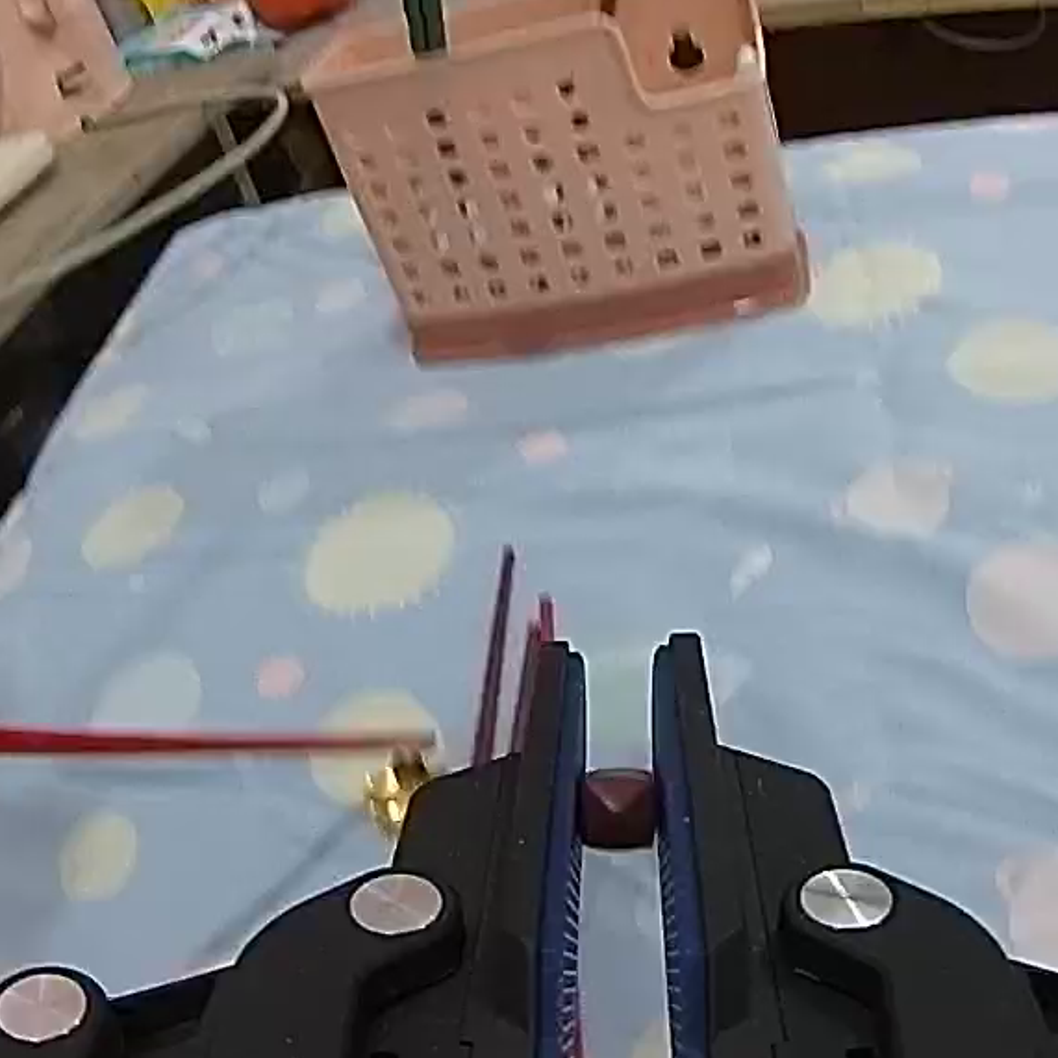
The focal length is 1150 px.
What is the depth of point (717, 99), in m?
0.441
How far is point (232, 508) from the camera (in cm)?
48.1
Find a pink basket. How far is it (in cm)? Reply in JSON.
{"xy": [579, 175], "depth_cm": 46.5}
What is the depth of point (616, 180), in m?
0.465
